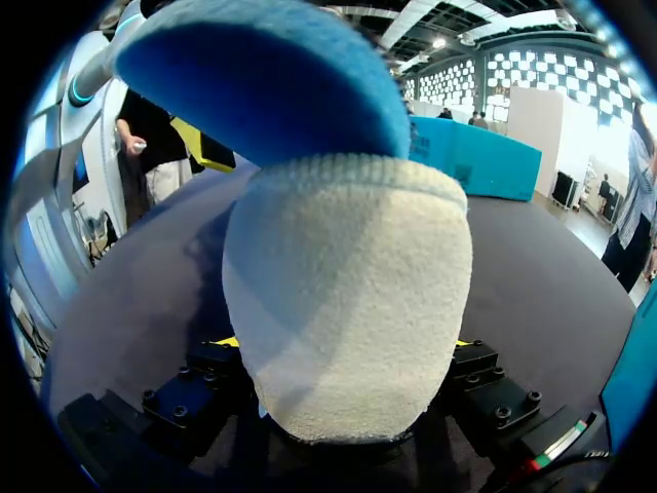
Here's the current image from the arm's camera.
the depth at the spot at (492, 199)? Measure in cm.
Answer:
36.7 cm
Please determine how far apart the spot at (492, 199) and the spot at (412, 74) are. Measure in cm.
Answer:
744.5 cm
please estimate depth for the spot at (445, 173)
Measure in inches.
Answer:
13.8 in
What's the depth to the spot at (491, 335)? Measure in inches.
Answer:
5.1 in
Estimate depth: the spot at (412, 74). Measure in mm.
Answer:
4903 mm
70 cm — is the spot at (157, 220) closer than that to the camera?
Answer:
yep
